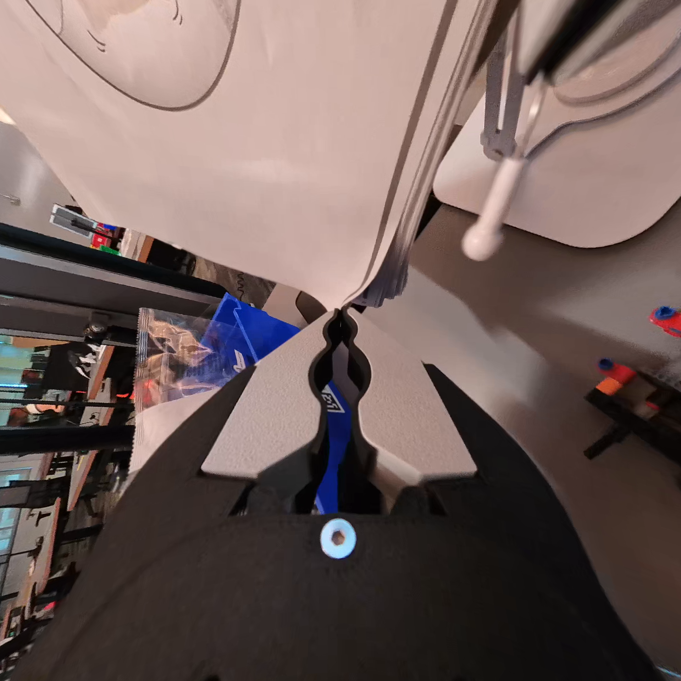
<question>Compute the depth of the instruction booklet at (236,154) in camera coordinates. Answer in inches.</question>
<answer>~3.9 in</answer>
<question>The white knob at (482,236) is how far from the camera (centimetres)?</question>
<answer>~8.9 cm</answer>
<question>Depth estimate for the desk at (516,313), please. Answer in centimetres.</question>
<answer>~20.4 cm</answer>
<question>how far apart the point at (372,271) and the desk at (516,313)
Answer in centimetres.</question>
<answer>~14.3 cm</answer>
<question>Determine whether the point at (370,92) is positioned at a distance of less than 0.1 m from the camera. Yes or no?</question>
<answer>Yes</answer>
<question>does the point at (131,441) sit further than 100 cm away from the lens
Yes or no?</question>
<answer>No</answer>
